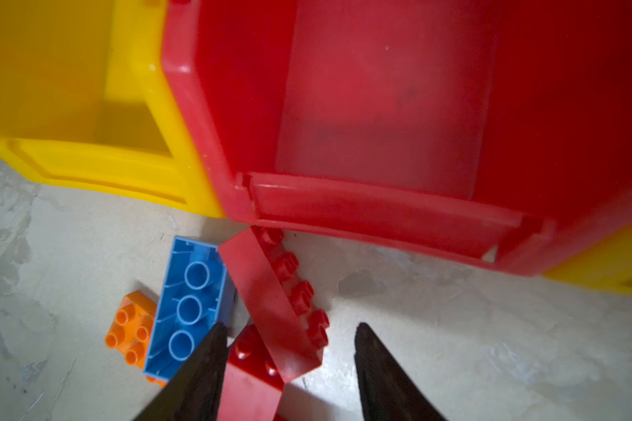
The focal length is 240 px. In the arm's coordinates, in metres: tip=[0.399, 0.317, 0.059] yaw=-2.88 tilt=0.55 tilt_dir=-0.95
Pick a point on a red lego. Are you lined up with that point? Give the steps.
Red lego: at (291, 325)
Where the gripper would land: (294, 329)
Error right in the picture ≈ -0.001 m
Error up in the picture ≈ 0.001 m
Picture right, in the arm's axes = (cos(yaw), sin(yaw)) = (cos(-2.88), sin(-2.88)) = (-0.966, -0.259)
Picture up, in the arm's axes = (-sin(yaw), cos(yaw)) = (0.259, -0.966)
Move = error right × picture right + error up × picture up = -0.001 × (-0.966, -0.259) + 0.001 × (0.259, -0.966) = (0.001, -0.001) m
New position = tip + move = (0.399, 0.317) + (0.001, -0.001) = (0.400, 0.316) m
Length of the move = √(0.001² + (-0.001)²) = 0.001 m
Lined up (within 0.02 m)? 0.001 < 0.02, so yes
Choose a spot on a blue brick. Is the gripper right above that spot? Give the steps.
Blue brick: at (197, 290)
Where the gripper would land: (294, 329)
Error right in the picture ≈ -0.053 m
Error up in the picture ≈ 0.011 m
Picture right, in the arm's axes = (cos(yaw), sin(yaw)) = (cos(-2.88), sin(-2.88)) = (-0.966, -0.259)
Picture up, in the arm's axes = (-sin(yaw), cos(yaw)) = (0.259, -0.966)
Move = error right × picture right + error up × picture up = -0.053 × (-0.966, -0.259) + 0.011 × (0.259, -0.966) = (0.054, 0.003) m
New position = tip + move = (0.399, 0.317) + (0.054, 0.003) = (0.453, 0.320) m
Length of the move = √(0.054² + 0.003²) = 0.054 m
Lined up (within 0.02 m)? 0.054 ≥ 0.02, so no
